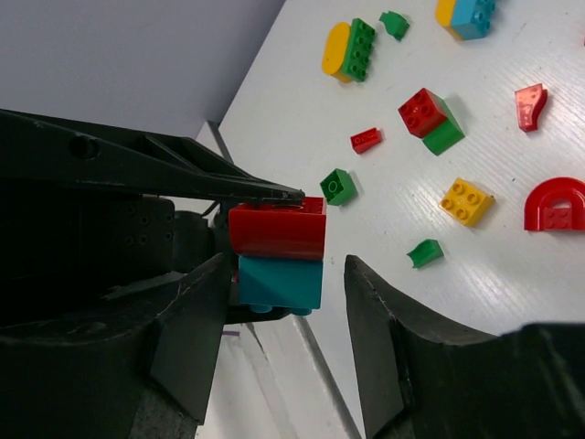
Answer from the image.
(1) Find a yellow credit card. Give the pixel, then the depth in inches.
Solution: not in this picture
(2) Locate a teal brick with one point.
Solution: 281,284
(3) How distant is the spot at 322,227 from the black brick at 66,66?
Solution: not found
